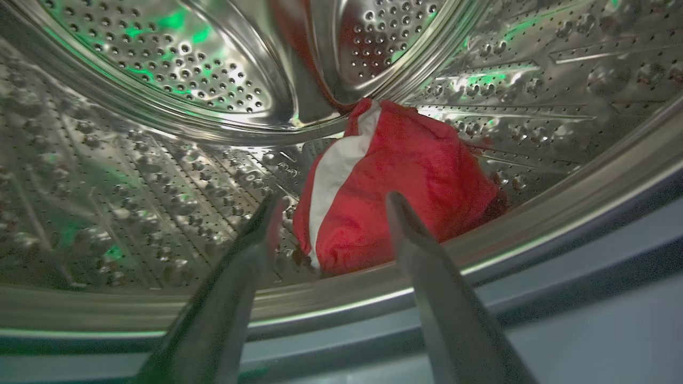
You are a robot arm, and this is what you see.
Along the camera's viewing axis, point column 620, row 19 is 186 mm out.
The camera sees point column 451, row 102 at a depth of 335 mm.
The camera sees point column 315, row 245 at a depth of 261 mm.
